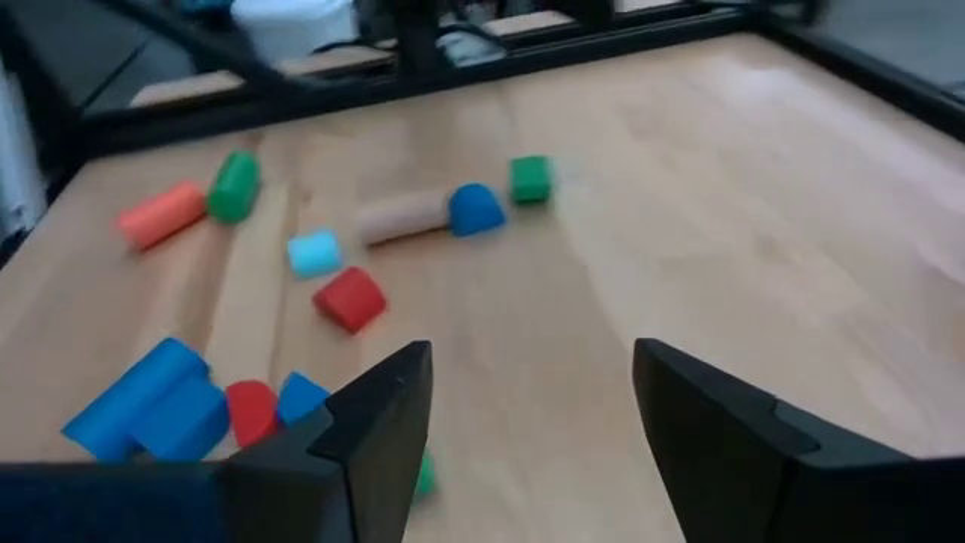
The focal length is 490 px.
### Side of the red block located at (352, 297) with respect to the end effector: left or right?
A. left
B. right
A

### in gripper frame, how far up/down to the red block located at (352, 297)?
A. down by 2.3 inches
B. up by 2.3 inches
A

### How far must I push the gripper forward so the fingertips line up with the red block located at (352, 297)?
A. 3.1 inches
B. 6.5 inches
B

